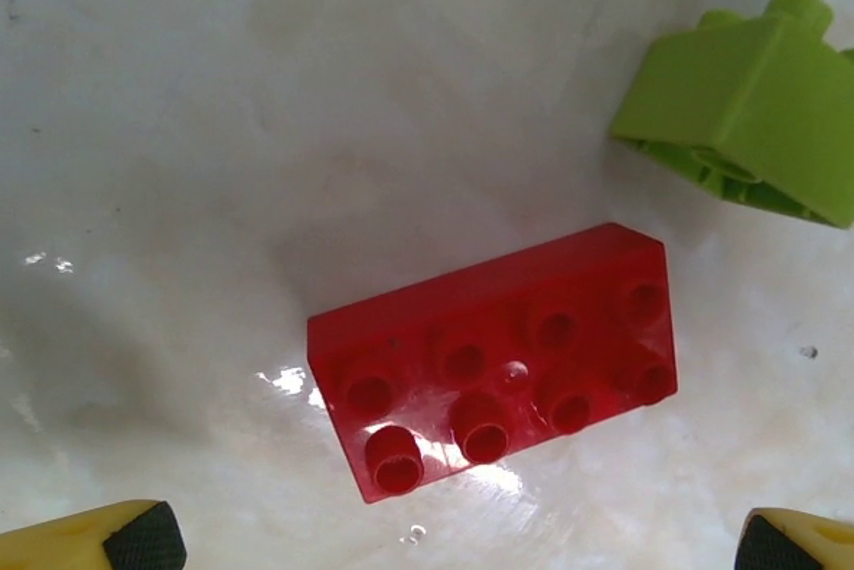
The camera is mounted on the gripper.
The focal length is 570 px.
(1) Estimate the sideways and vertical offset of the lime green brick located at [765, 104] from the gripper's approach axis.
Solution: 4.3 centimetres to the right / 6.5 centimetres up
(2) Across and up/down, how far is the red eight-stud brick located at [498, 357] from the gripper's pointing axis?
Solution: 0.7 centimetres to the right / 2.3 centimetres up
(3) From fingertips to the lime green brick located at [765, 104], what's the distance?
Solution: roughly 7.9 centimetres
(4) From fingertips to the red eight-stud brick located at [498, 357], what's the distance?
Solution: roughly 3.0 centimetres
